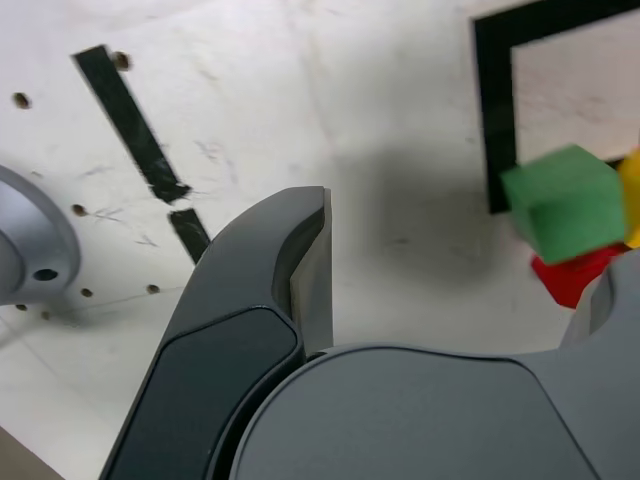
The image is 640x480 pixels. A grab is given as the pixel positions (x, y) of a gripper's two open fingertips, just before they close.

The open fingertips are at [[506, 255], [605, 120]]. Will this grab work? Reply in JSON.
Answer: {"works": true}

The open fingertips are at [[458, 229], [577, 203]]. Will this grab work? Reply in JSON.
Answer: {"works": false, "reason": "finger_hits_object"}

